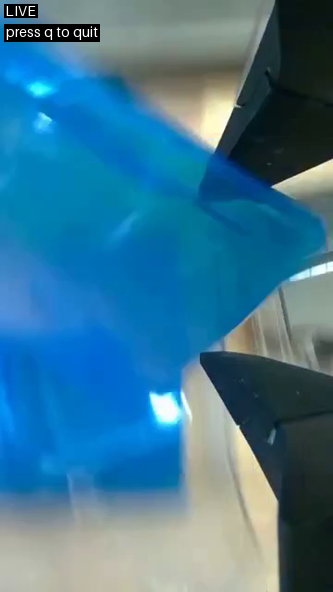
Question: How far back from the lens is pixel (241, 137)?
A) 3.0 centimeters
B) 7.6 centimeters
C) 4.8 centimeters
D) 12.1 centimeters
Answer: B

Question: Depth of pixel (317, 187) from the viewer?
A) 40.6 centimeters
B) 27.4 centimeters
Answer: B

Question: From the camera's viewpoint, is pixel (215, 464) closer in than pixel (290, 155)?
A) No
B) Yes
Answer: A

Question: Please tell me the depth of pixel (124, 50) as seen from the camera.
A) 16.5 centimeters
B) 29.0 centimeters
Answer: B

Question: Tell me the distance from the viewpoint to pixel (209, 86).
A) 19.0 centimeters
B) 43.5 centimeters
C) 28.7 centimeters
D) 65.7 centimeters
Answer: C

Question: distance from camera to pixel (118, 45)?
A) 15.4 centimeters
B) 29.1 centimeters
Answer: B

